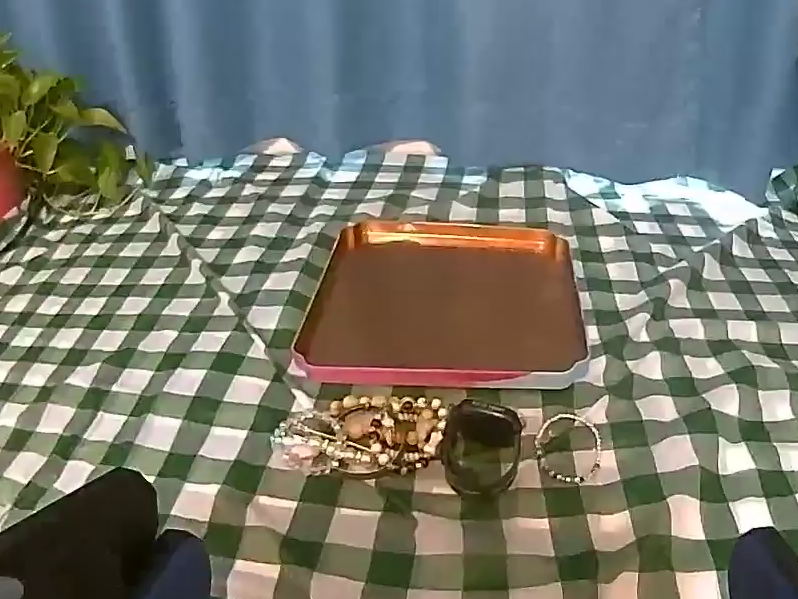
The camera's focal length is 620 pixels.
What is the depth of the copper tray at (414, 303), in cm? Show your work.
Actual span ≈ 26.1 cm
Edge pixels: (313, 301), (580, 308)
Apparent span = √((580 − 313)² + (308 − 301)²) = 267 px
Distance = focal length × actual span ÷ apparent span = 620 × 26.1 ÷ 267 = 60.6 cm
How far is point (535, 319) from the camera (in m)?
0.58
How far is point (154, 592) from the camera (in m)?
0.08
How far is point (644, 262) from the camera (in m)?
0.66
